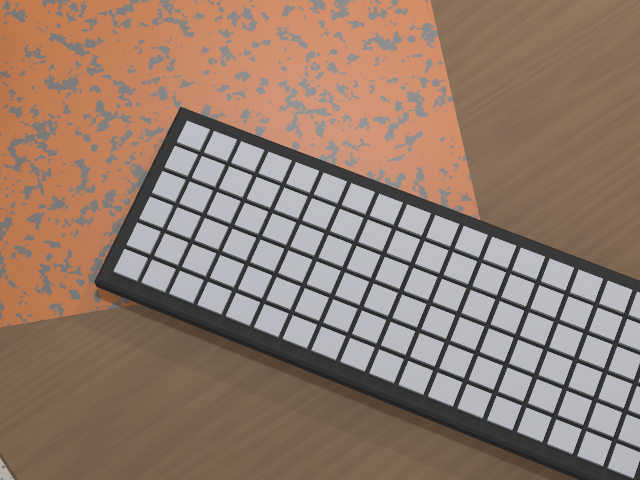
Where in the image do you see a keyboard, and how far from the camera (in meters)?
(388, 296), 0.969 meters

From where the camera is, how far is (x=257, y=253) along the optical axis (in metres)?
0.98

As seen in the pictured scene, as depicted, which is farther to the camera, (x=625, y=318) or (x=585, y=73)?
(x=585, y=73)

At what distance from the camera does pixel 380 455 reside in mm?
951

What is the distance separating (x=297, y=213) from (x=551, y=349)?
17.9 cm

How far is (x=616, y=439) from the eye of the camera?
3.082 feet

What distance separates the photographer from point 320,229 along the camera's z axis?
0.99 meters

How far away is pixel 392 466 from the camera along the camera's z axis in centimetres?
94.9

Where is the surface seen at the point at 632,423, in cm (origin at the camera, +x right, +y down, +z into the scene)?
(18.7, 11.0, 94.0)

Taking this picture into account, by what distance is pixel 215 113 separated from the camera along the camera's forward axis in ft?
3.39

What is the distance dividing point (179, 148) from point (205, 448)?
0.633 feet

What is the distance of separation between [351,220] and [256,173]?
0.07 m

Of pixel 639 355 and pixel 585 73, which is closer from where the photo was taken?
pixel 639 355

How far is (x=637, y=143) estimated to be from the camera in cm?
102.3

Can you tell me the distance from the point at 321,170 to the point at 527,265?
0.14m

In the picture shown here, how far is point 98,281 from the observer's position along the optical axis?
978mm

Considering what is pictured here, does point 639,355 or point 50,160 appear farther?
point 50,160

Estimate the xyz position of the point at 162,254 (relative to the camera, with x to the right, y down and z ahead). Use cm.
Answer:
(-9.8, 0.9, 97.9)
